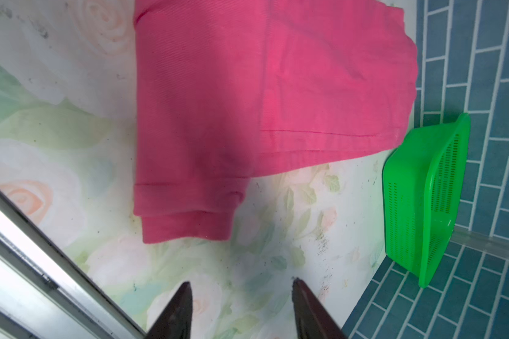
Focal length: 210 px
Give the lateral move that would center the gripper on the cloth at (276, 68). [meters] 0.042 right
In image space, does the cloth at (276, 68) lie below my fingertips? no
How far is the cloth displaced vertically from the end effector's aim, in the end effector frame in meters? 0.079 up
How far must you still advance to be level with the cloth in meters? 0.183
